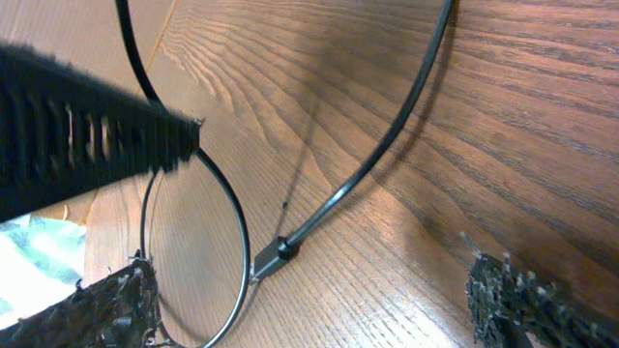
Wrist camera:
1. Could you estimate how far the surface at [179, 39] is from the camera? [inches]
Around 21.8 in.
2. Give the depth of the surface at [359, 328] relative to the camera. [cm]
Around 13.6 cm.
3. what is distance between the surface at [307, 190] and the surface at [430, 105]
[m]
Around 0.083 m.
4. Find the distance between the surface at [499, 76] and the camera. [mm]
Around 121 mm.
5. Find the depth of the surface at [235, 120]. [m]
Around 0.286 m.
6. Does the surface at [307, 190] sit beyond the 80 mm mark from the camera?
Yep.
